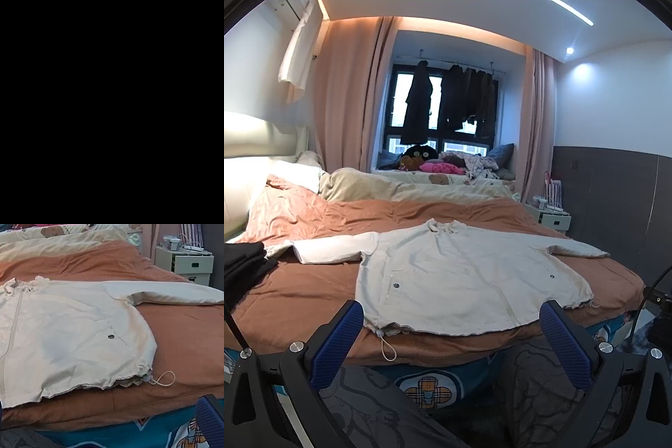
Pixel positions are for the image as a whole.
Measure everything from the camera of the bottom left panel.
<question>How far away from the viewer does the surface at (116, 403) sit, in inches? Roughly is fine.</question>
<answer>15 inches.</answer>
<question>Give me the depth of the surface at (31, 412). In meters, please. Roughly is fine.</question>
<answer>0.36 meters.</answer>
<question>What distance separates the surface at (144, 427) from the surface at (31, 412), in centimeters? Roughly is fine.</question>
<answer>24 centimeters.</answer>
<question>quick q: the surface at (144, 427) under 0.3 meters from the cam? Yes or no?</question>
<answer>No.</answer>
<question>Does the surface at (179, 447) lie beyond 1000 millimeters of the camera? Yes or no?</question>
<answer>No.</answer>
